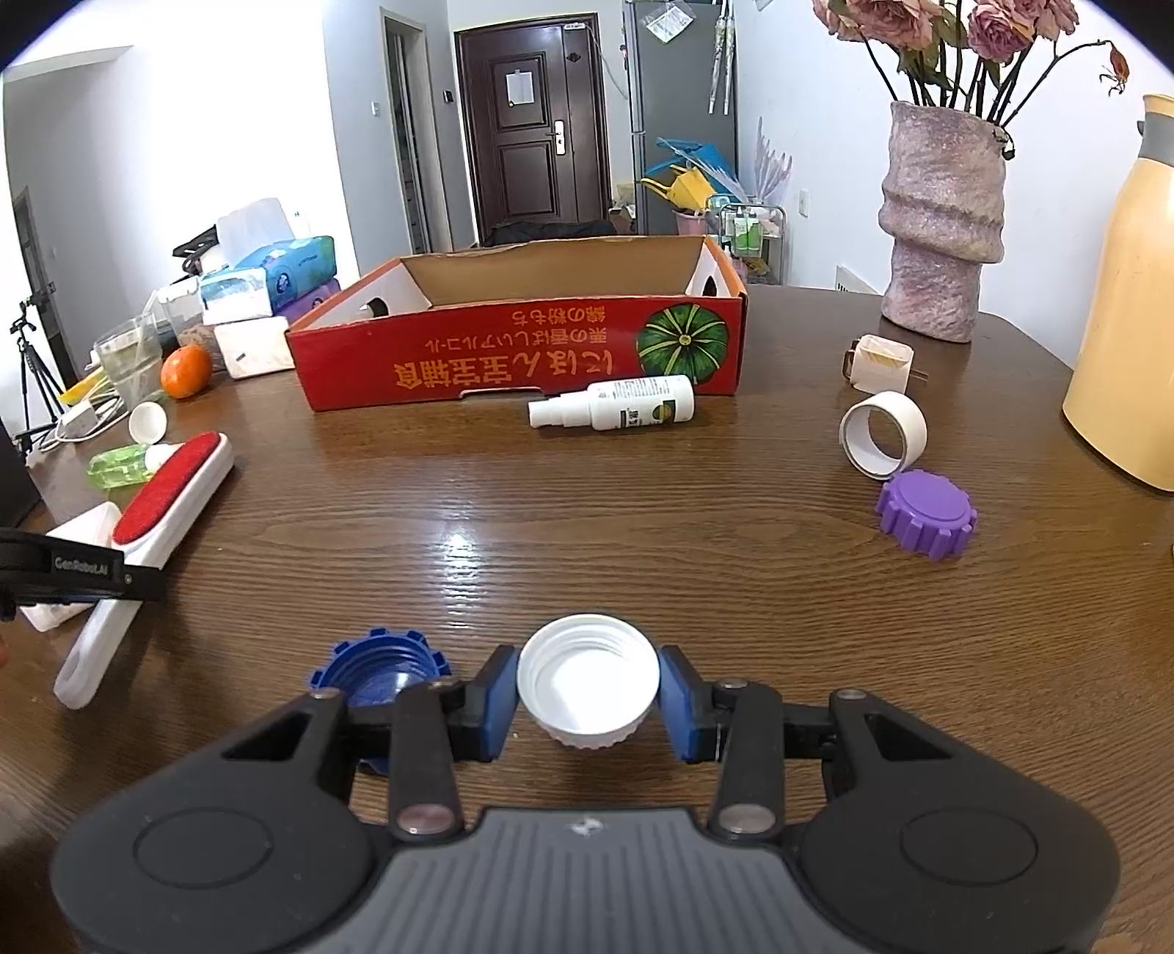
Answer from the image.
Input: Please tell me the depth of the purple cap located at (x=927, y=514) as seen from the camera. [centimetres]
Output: 22.6 cm
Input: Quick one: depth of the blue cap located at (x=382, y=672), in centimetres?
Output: 19.2 cm
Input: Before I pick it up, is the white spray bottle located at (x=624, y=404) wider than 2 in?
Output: No
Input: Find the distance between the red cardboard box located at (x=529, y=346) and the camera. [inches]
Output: 13.6 in
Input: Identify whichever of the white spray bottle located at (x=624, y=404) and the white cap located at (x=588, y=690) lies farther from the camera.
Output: The white spray bottle
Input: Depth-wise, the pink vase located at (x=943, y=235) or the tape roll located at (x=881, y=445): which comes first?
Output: The tape roll
